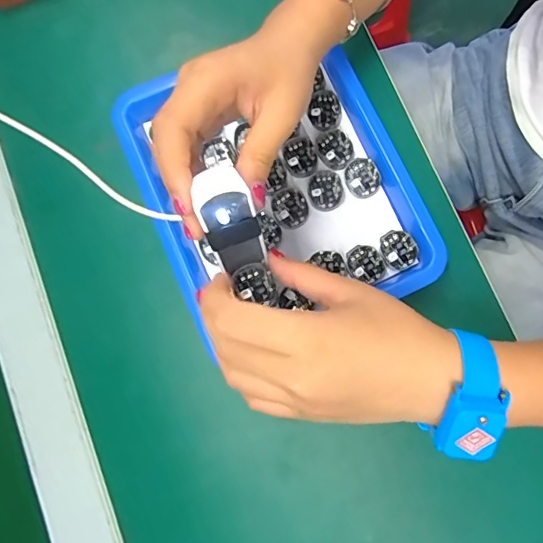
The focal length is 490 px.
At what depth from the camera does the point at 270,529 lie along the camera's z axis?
0.342 metres

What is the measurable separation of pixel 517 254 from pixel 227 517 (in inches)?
12.96

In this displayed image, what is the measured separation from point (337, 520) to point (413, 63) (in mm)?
412

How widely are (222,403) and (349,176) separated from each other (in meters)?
0.189

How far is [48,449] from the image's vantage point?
0.368 metres

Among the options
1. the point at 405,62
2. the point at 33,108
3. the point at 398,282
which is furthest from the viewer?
the point at 405,62

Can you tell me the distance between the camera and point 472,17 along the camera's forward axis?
3.749ft

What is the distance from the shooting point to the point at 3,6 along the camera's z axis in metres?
0.401

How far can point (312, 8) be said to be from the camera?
282mm

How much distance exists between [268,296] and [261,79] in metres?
0.120

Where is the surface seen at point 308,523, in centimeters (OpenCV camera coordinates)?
(3.0, 16.3, 33.9)

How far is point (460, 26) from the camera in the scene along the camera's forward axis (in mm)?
1155

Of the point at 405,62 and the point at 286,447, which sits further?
the point at 405,62

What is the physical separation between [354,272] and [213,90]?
0.164m

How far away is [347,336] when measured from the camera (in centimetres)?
22.8

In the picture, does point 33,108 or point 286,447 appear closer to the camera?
point 286,447

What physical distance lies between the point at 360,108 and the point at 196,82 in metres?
0.164

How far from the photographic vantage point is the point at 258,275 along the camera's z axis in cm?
29.4

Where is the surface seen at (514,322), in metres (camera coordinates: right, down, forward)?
(0.219, 0.043, 0.408)

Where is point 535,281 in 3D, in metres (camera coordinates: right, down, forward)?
(0.246, 0.008, 0.419)

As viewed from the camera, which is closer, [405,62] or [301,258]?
[301,258]

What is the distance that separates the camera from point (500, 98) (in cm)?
41.0

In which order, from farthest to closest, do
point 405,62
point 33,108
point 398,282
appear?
1. point 405,62
2. point 33,108
3. point 398,282
